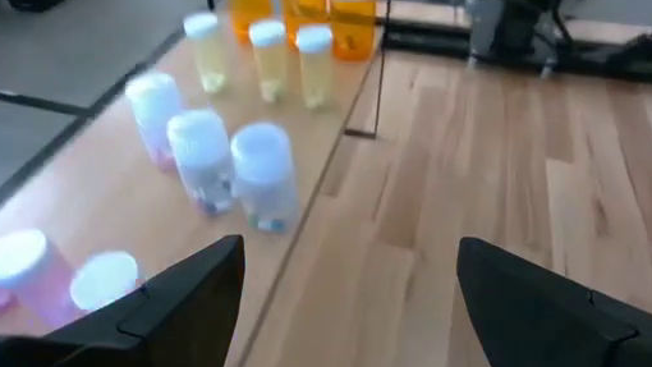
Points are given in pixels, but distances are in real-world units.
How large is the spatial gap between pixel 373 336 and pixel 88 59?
7.889 feet

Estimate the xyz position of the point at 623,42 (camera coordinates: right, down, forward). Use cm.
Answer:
(43.7, -20.7, 60.8)

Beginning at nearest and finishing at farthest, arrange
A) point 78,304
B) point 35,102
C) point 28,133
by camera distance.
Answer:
1. point 78,304
2. point 28,133
3. point 35,102

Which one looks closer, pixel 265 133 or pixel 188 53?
pixel 265 133

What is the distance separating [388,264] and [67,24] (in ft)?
9.221

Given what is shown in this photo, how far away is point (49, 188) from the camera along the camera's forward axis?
0.281m

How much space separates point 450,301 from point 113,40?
252.5 cm

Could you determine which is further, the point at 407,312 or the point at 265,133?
the point at 407,312

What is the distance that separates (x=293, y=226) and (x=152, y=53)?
7.540 feet

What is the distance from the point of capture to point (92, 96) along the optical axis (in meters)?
1.970

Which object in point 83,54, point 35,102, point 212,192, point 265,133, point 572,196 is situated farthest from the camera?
point 83,54

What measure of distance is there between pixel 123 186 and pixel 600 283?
1.362 ft

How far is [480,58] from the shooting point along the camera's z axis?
2.027 ft

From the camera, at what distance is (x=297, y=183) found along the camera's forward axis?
28.0 cm

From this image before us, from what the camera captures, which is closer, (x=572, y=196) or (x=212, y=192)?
(x=212, y=192)

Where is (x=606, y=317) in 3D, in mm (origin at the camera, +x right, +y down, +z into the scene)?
(44, 21, 65)

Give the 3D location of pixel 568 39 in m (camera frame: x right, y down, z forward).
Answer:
(0.351, -0.209, 0.599)

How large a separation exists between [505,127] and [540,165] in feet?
0.240

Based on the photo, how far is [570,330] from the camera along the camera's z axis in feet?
0.221

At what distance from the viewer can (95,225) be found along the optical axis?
0.850 feet

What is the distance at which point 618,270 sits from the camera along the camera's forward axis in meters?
0.389

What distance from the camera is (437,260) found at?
40.4 centimetres

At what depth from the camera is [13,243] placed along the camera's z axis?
0.177 m
